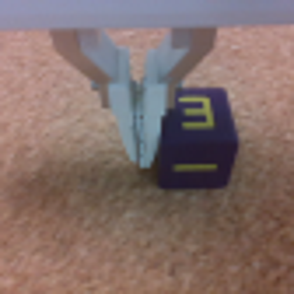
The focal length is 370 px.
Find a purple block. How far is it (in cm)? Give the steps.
Position in the image: (197, 148)
Edge pixels: (197, 89), (197, 187)
Apparent span = 187 - 89 = 98 px
Actual span ≈ 5.0 cm
Depth = focal length * actual span / apparent span = 370 * 5.0 / 98 = 18.9 cm
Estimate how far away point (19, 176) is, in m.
0.19
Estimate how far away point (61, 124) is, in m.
0.22
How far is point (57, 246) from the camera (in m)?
0.17
